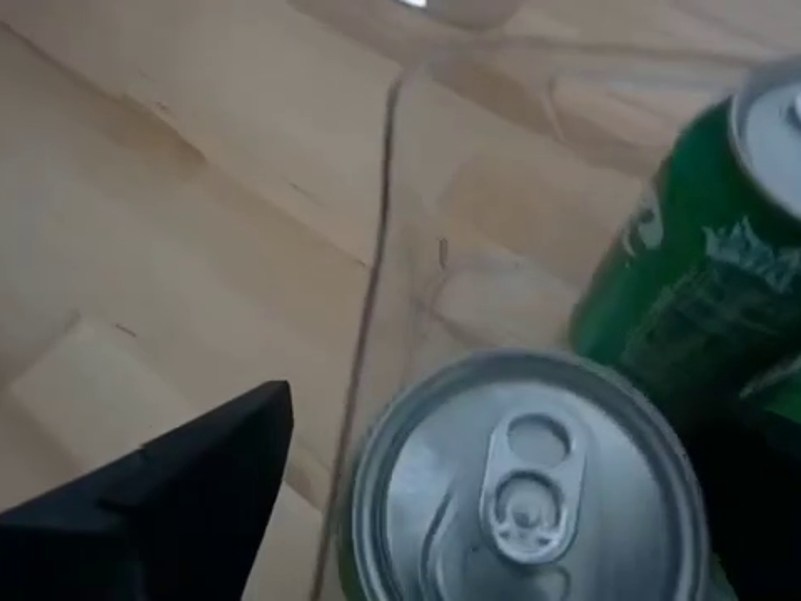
<question>My fingers vs the green can located at <788, 234>: how far apart, left to right, in centimetres? Tell me briefly.</question>
<answer>6.6 cm right, approximately.</answer>
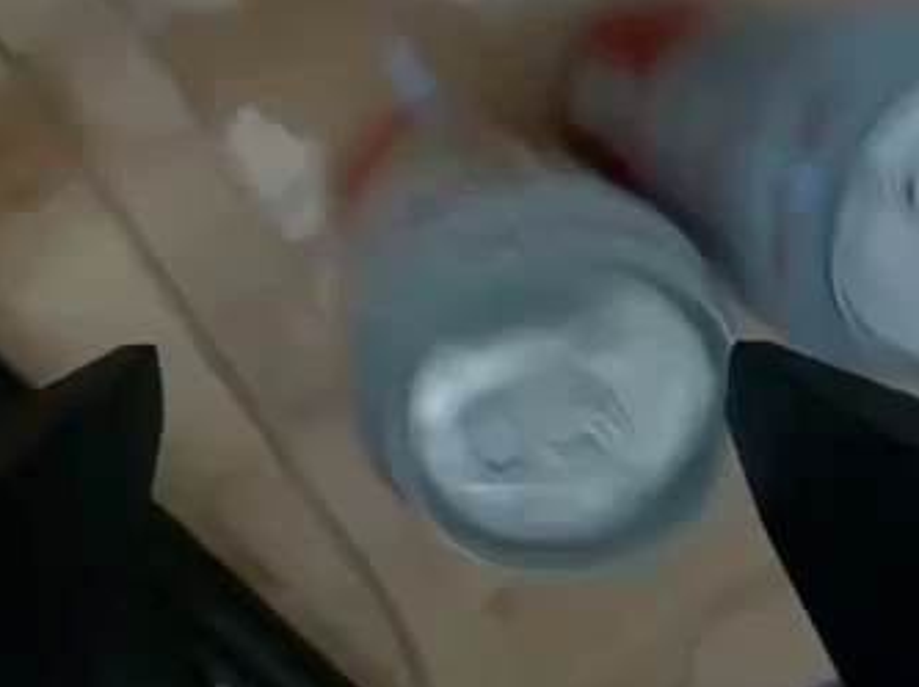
<question>My fingers vs the white can located at <909, 153>: how far apart, left to right, in centimetres? Tell me briefly.</question>
<answer>6.9 cm right, approximately.</answer>
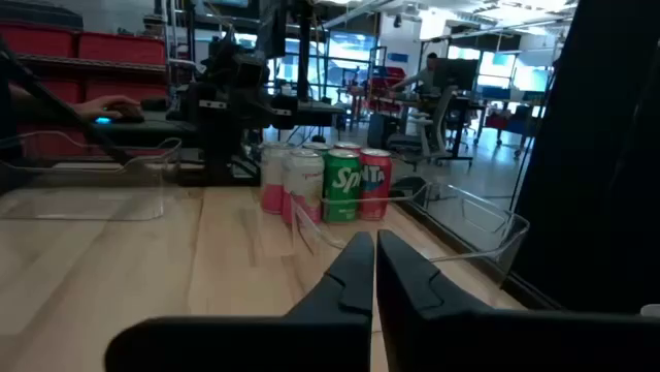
<question>My fingers vs the silver can located at <303, 164>: how far apart, left to right, in centimetres? Tell me briefly.</question>
<answer>5.8 cm left, approximately.</answer>
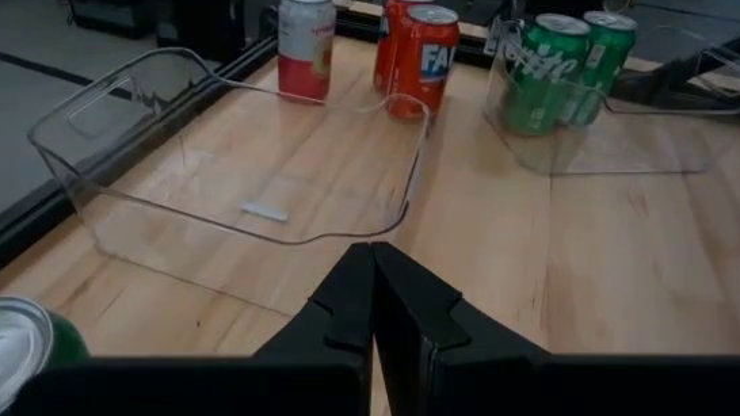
<question>My fingers vs the green soda can located at <545, 75>: how far apart, left to right, in centimetres? Tell me briefly.</question>
<answer>21.6 cm right, approximately.</answer>
